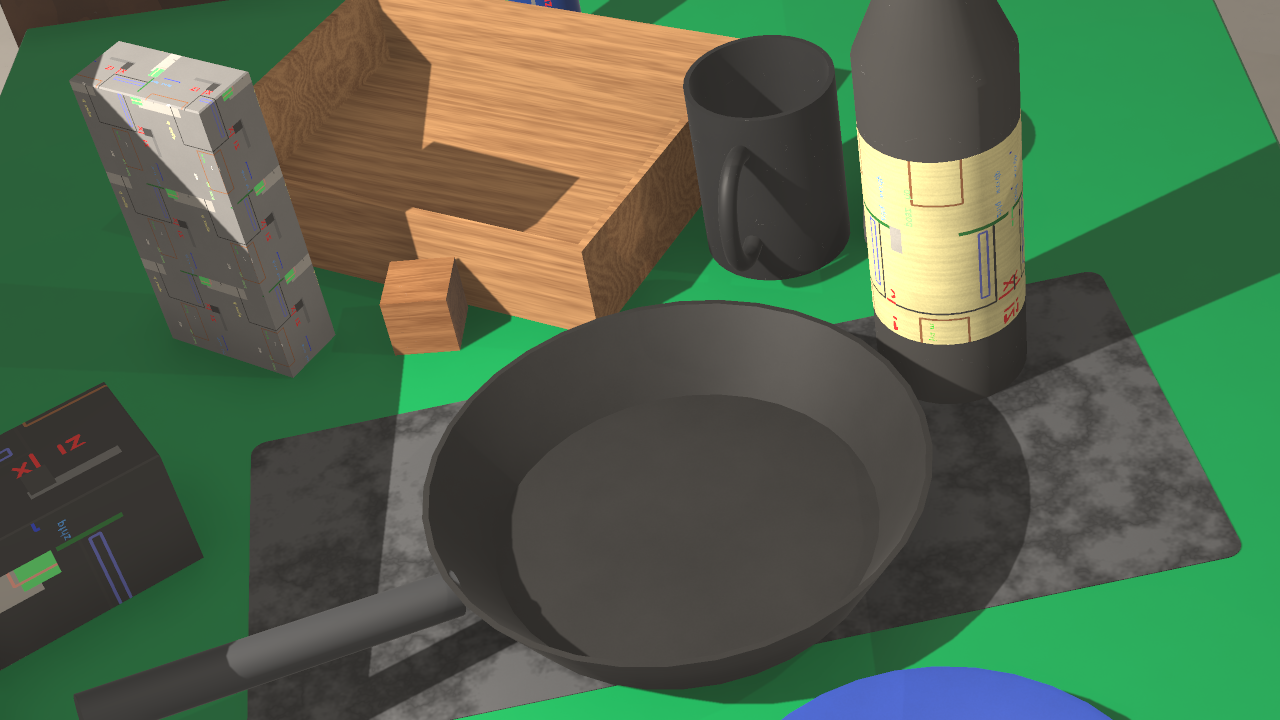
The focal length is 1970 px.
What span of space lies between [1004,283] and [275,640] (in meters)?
0.381

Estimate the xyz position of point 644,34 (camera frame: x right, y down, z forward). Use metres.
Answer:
(0.003, -0.196, 1.190)

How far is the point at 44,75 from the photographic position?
1368 millimetres

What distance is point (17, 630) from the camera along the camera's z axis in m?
0.944

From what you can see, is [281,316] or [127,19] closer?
[281,316]

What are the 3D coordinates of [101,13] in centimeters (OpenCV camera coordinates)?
(-38.6, -24.8, 141.4)

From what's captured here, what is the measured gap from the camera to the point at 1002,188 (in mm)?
913

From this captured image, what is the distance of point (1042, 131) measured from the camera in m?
1.150

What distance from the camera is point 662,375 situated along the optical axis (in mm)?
1017

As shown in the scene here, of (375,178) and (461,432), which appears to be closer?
(461,432)

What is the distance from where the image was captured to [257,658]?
2.796 feet

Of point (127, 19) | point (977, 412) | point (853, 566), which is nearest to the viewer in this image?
point (853, 566)

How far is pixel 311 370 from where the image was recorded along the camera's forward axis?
1.086 meters

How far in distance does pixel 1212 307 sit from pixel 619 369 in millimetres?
307

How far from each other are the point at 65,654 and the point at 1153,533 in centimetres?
51.9

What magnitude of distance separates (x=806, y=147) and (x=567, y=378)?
175mm

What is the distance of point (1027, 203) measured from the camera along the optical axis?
3.615 feet

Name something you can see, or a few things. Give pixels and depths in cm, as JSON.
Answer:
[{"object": "block", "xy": [424, 306], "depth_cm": 106.0}, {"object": "pan", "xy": [634, 508], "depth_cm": 96.3}]
